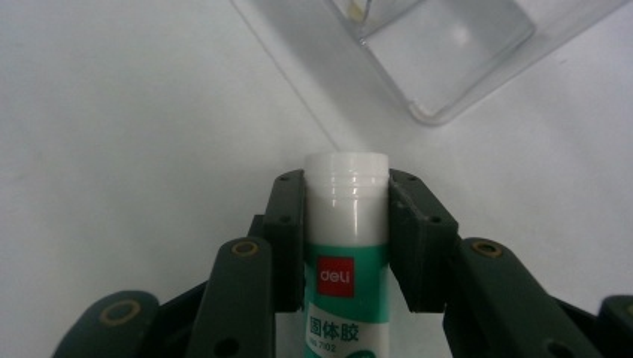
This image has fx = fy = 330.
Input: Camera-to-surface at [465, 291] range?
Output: ~2.5 in
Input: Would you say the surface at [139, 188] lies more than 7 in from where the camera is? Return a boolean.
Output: False
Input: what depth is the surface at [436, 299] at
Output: ~2.9 in
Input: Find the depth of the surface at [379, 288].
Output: ~3.3 in
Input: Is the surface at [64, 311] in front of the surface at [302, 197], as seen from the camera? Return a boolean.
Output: False
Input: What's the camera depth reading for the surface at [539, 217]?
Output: ~4.5 in
